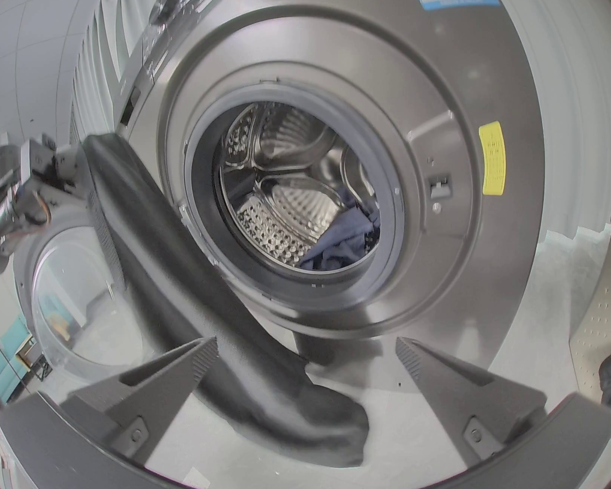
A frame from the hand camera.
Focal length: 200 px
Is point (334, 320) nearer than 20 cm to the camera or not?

no

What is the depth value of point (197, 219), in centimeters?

The camera is 31 cm from point (197, 219).

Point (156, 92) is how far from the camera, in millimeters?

It's about 186 mm away.

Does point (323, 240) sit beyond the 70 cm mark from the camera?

no

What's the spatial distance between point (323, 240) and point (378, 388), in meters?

That's roughly 0.34 m.

